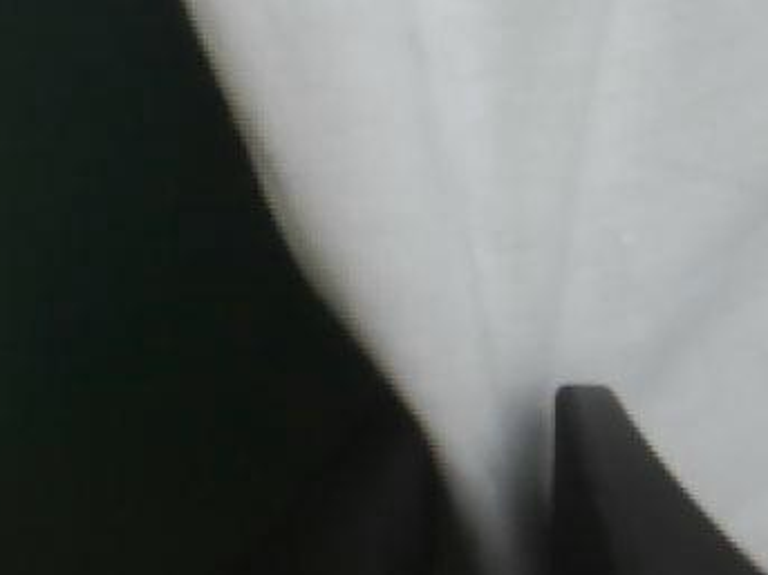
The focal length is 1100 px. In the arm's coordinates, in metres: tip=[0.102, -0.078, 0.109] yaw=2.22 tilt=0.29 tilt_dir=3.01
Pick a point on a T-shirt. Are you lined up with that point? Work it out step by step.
T-shirt: pixel (726, 30)
Spot straight below the gripper: (507, 465)
Offset right in the image ≈ 0.042 m
Offset up in the image ≈ 0.045 m
Image right, in the arm's axes = (cos(yaw), sin(yaw)) = (cos(2.22), sin(2.22)) = (-0.605, 0.797)
Image up, in the arm's axes = (-sin(yaw), cos(yaw)) = (-0.797, -0.605)
Move = offset right * image right + offset up * image up = 0.042 * (-0.605, 0.797) + 0.045 * (-0.797, -0.605) = (-0.061, 0.006) m
New position = tip + move = (0.102, -0.078) + (-0.061, 0.006) = (0.041, -0.072) m
Length of the move = sqrt((-0.061)^2 + 0.006^2) = 0.061 m
Lined up (within 0.02 m)? 0.061 >= 0.02, so no
